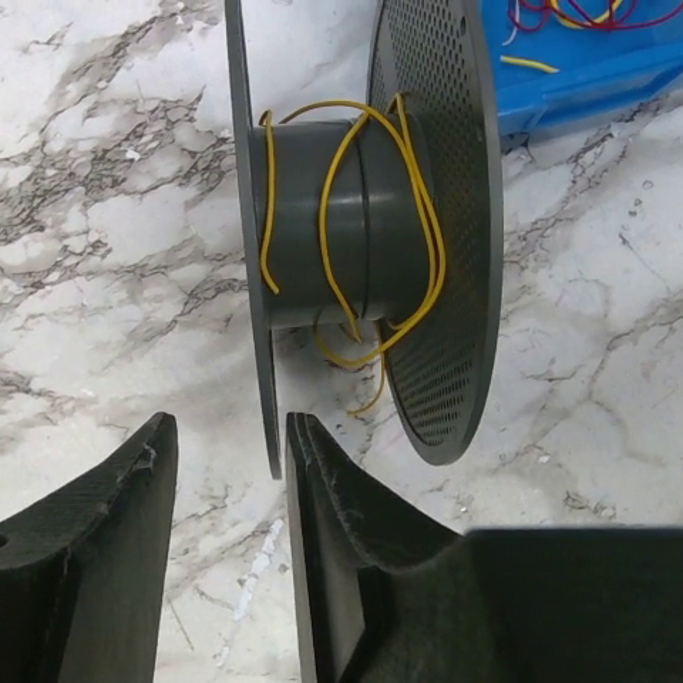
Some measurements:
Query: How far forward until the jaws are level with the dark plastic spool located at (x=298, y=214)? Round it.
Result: I'd say 9 cm.
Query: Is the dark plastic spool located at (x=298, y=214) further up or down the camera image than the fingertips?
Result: The dark plastic spool located at (x=298, y=214) is further up in the camera image.
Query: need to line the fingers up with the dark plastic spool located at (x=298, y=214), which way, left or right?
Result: I'd say right.
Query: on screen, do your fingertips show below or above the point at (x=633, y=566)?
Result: In the picture, the fingertips are above the point at (x=633, y=566).
